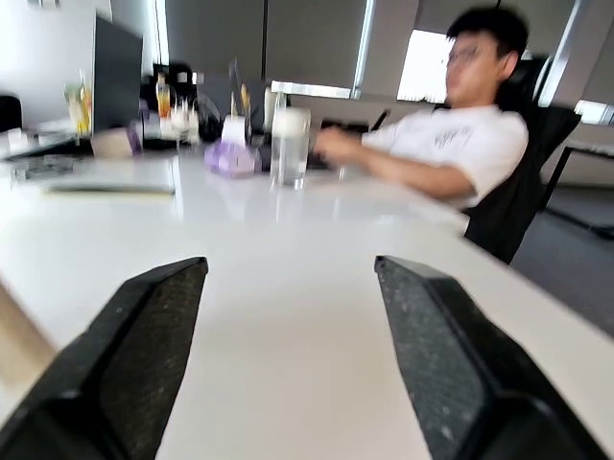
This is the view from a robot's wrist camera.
The surface at (x=462, y=313) — depth? Round it.
approx. 0.06 meters
Which lies at a shorter distance from the camera: the surface at (x=165, y=339) or the surface at (x=502, y=53)?
the surface at (x=165, y=339)
I'd like the distance from the camera to the surface at (x=277, y=140). Round it.
approx. 0.61 meters
